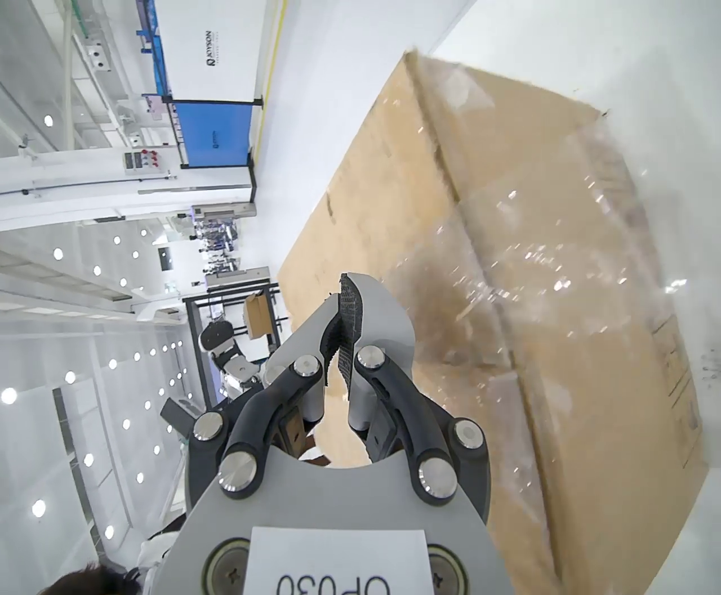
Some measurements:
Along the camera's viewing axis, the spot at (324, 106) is 1.85 meters out.
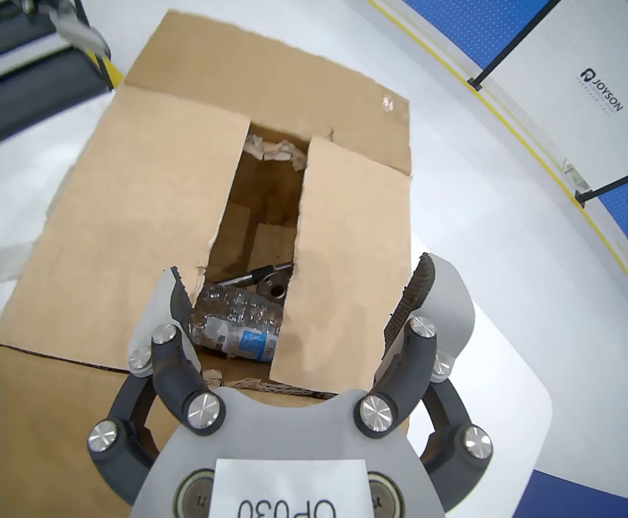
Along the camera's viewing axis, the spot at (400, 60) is 1.79 meters out.
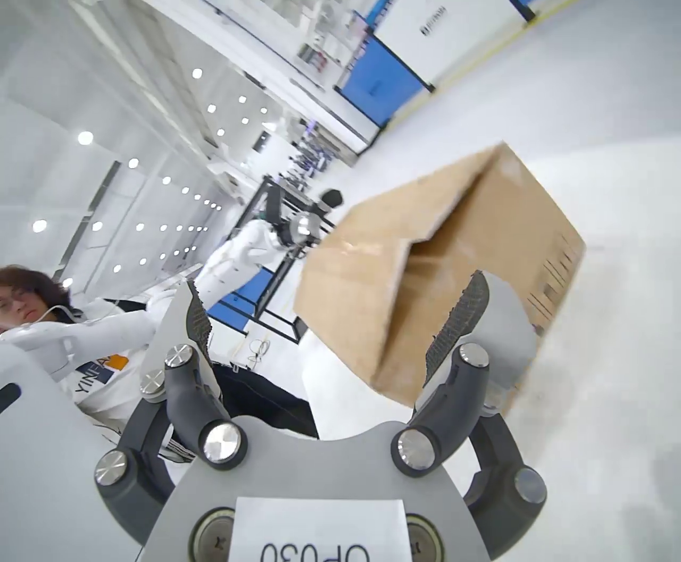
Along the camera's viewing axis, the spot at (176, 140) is 5.23 meters out.
